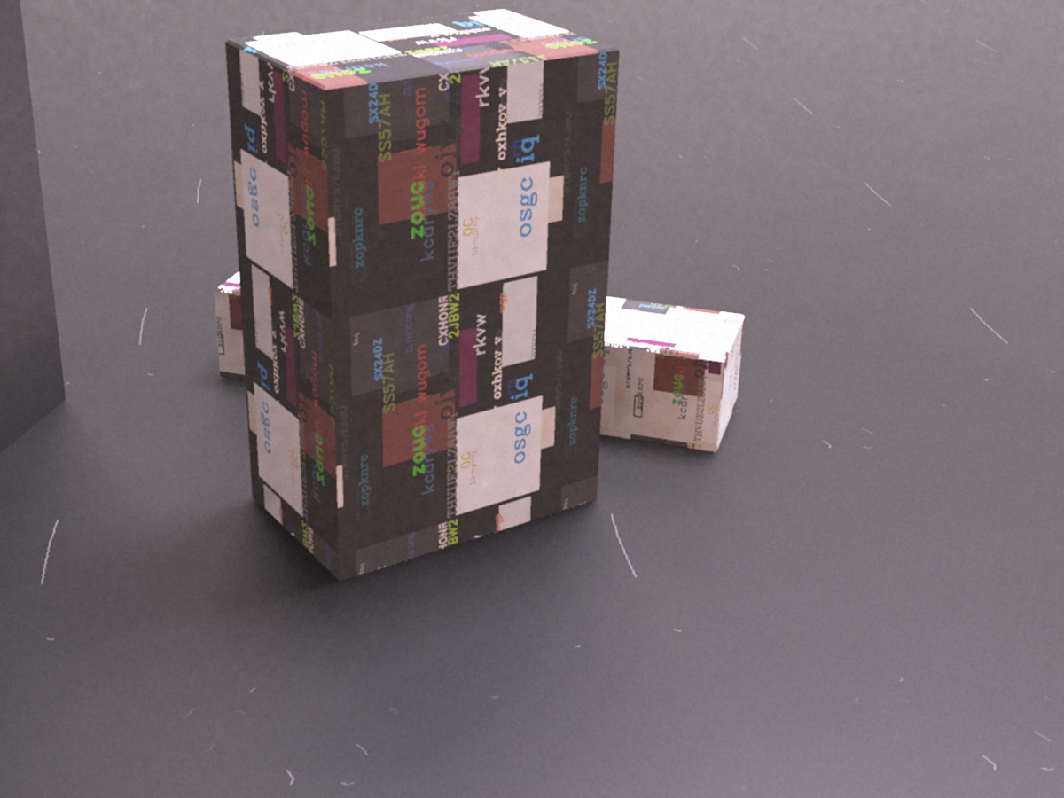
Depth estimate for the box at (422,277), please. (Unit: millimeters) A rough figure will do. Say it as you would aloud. Four hundred sixty-eight millimetres.
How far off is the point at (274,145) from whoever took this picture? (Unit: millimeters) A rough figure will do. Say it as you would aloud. Four hundred sixty-one millimetres.
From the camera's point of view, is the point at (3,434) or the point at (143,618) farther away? The point at (3,434).
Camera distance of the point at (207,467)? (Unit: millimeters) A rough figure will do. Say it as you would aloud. Five hundred sixty-two millimetres.
